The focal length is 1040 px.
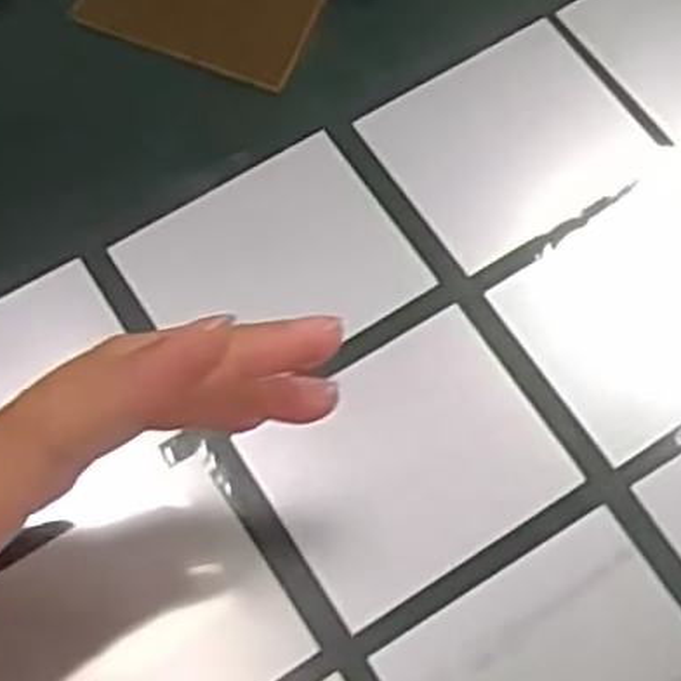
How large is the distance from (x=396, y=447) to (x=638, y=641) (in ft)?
0.34

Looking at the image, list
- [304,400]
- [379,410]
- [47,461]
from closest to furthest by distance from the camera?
[47,461]
[304,400]
[379,410]

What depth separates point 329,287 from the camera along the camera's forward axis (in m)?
0.39

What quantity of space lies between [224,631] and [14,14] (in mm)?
266

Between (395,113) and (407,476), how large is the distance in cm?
15.0

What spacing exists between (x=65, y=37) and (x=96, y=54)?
1.5cm

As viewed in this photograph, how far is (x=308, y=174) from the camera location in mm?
413

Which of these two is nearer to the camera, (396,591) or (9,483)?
(9,483)

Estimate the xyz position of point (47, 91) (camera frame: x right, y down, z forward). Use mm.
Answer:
(-121, -103, 424)

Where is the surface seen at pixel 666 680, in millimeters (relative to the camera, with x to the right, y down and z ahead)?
(108, 113, 358)

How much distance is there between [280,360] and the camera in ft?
0.80

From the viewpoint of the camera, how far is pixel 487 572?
0.36 m

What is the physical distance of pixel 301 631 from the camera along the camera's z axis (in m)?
0.35

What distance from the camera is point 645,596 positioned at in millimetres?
367

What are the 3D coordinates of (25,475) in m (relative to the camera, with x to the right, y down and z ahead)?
(-0.066, 0.028, 0.217)

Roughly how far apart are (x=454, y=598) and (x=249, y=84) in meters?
0.22

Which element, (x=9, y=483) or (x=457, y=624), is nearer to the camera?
(x=9, y=483)

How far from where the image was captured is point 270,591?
0.36 meters

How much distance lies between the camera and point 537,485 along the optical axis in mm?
376

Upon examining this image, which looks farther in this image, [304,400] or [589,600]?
[589,600]

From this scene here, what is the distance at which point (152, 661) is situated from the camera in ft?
1.14

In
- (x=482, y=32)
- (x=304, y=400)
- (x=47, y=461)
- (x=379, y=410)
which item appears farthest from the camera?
(x=482, y=32)

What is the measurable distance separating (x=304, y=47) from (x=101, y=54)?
0.280 ft
